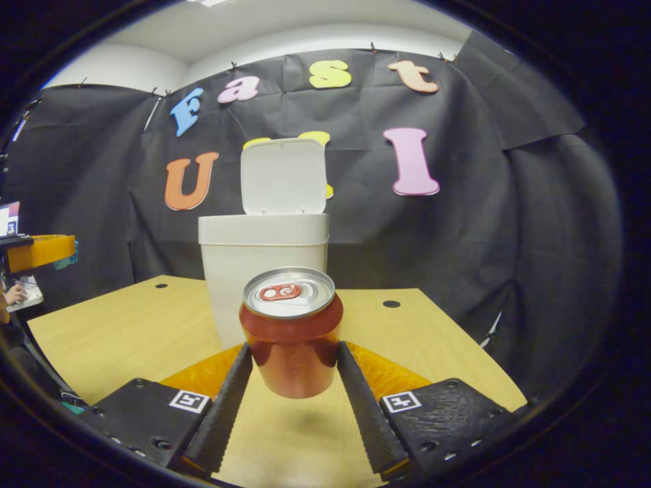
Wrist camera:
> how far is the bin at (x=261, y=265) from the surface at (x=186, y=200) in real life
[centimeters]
The 3D distance between the surface at (x=186, y=200) and the bin at (x=261, y=265) comes to 80.2 centimeters.
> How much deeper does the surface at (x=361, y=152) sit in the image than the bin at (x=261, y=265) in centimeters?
The surface at (x=361, y=152) is farther from the camera than the bin at (x=261, y=265) by 44.0 centimeters.
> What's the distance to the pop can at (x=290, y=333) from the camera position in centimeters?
The pop can at (x=290, y=333) appears at a camera distance of 9.6 centimeters.
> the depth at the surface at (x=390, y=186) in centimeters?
The range from the camera to the surface at (x=390, y=186) is 70.3 centimeters.
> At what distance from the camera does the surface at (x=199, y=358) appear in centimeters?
The range from the camera to the surface at (x=199, y=358) is 31.1 centimeters.
